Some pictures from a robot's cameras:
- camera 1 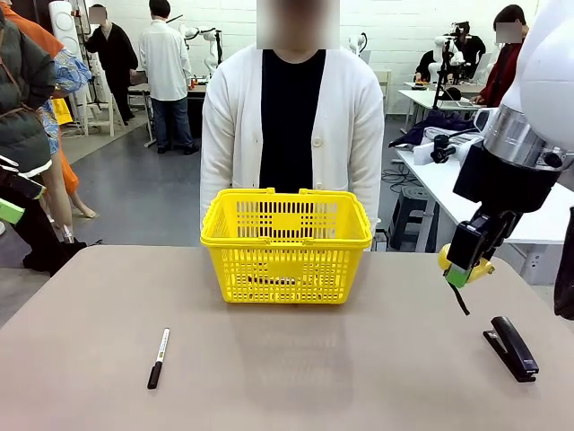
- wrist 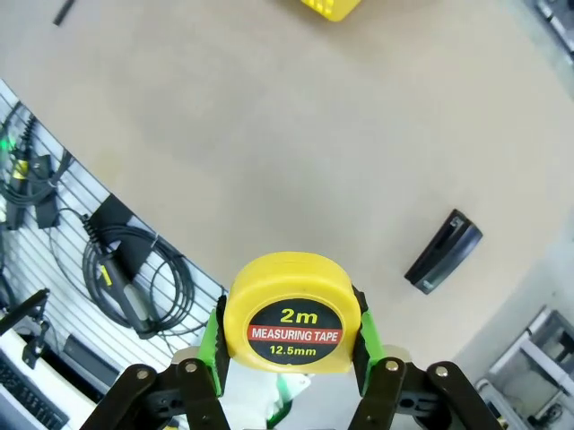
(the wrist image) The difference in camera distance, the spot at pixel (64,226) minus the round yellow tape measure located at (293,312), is 17.4 in.
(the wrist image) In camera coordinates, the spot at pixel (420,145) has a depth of 15.3 in.
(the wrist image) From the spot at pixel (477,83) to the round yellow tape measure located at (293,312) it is 16.9 in.
